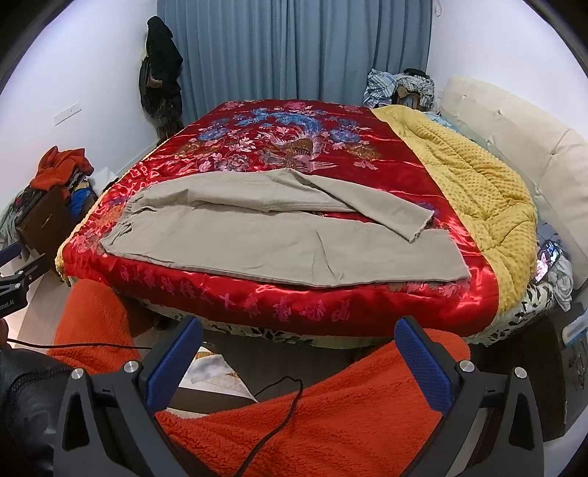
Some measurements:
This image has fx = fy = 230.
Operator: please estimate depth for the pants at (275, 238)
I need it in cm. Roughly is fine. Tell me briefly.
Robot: Approximately 48 centimeters.
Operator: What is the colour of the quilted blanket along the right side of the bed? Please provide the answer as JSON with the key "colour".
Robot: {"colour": "yellow"}
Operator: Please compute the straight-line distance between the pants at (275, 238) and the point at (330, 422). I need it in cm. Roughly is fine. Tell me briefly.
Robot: Roughly 36 centimeters.
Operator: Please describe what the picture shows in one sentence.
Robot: The picture shows a pair of beige trousers laid out on a bed with a shiny, patterned cover, with two dark gripper jaws in the foreground.
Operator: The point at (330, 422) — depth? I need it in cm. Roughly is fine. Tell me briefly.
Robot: Somewhere near 19 centimeters.
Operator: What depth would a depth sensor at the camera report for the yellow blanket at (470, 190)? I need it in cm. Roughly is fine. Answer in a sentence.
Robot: The yellow blanket at (470, 190) sits about 62 centimeters away.
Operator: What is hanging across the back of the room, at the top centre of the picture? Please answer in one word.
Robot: Curtain
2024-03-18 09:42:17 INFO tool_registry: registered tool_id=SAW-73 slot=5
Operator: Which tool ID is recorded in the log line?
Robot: The recorded tool ID is SAW-73.
